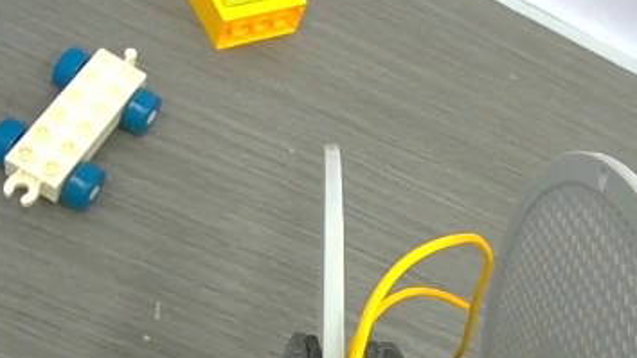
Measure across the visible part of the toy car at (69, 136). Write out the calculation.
Actual span: about 10.5 cm
Edge pixels: (18, 193), (135, 64)
Apparent span = sqrt((135 - 18)^2 + (193 - 64)^2) = 174 px
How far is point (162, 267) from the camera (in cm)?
45.5
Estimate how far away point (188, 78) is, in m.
0.513
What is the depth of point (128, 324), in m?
0.435
